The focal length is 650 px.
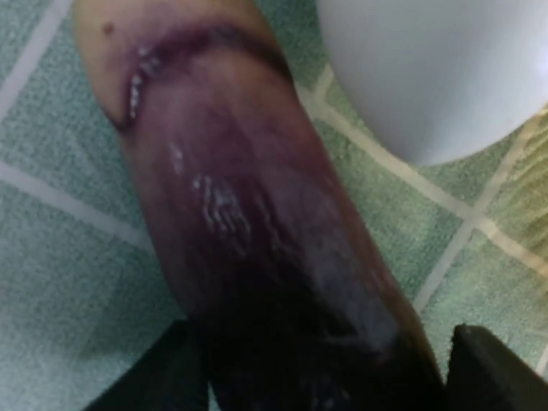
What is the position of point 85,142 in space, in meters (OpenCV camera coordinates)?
(-0.032, -0.011, 0.113)

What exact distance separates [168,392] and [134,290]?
1.21 inches

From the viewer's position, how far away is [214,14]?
100 mm

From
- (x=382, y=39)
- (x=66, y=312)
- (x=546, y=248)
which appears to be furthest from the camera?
(x=546, y=248)

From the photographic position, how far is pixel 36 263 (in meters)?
0.114

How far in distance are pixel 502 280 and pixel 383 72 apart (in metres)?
0.074

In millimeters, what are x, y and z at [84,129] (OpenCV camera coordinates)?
(-32, -13, 112)

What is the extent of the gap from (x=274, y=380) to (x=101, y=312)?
0.038m

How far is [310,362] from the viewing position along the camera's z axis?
0.098 metres

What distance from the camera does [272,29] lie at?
11.9 cm

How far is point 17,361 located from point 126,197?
3.4 centimetres

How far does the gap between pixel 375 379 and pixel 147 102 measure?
0.055 m

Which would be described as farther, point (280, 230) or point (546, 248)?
point (546, 248)

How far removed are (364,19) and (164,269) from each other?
50 millimetres

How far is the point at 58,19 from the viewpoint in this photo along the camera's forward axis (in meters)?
0.107

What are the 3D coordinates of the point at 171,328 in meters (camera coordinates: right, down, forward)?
(-0.018, 0.022, 0.115)

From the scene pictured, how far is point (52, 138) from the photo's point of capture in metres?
0.111

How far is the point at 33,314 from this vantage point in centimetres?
11.5

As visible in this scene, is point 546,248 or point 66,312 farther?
point 546,248

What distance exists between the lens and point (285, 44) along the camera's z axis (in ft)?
0.395

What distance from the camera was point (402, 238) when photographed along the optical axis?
13.8 centimetres

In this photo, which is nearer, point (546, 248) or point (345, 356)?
point (345, 356)

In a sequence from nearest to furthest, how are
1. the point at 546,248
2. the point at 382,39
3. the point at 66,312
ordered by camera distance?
the point at 382,39 < the point at 66,312 < the point at 546,248
